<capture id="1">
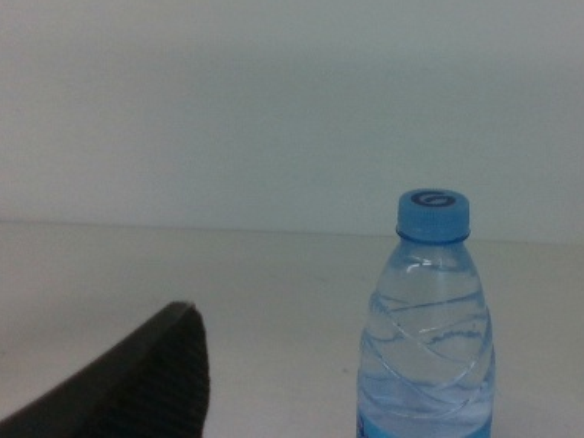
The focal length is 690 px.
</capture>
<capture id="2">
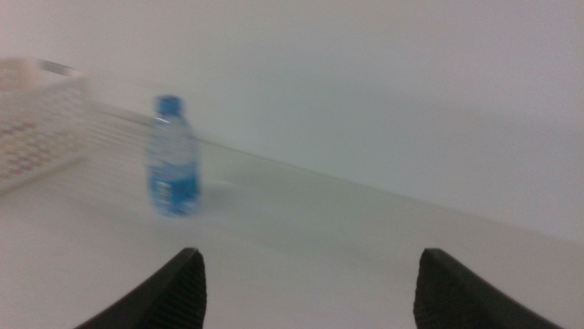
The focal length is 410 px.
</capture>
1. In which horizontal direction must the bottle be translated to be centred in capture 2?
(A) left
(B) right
(B) right
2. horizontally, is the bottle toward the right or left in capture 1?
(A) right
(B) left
(A) right
